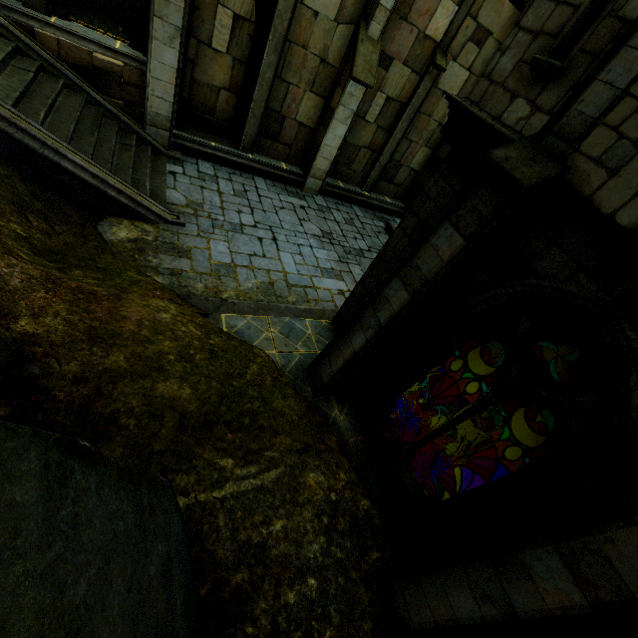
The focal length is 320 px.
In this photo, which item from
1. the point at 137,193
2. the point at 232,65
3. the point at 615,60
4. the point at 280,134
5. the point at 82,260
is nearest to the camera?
the point at 615,60

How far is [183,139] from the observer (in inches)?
443

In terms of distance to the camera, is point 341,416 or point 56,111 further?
point 56,111

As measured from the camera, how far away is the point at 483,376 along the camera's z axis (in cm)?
1003

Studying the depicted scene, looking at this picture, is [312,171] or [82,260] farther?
[312,171]

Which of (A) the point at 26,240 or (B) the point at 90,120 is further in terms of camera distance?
(B) the point at 90,120

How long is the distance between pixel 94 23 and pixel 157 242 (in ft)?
24.3

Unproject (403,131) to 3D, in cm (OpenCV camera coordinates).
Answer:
(364, -812, 1378)

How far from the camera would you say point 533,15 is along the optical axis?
13.7 ft

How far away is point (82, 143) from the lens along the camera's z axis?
7891mm

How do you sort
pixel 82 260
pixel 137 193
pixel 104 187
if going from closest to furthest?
pixel 82 260, pixel 104 187, pixel 137 193

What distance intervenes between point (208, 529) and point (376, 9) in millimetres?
14386

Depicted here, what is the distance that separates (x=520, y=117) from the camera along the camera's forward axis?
4250 mm

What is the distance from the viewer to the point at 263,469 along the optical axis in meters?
4.88

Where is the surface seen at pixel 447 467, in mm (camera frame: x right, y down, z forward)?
(2830, 3270, 7047)

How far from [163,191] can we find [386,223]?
30.7 ft

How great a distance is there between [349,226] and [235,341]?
8695 mm

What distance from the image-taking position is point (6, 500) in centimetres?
134

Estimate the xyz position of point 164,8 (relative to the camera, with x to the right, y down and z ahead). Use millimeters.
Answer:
(-4100, -8267, 8492)

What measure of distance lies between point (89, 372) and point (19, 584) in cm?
377

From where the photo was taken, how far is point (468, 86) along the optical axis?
13414mm

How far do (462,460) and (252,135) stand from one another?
12761 millimetres

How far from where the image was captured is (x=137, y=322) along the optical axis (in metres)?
5.41
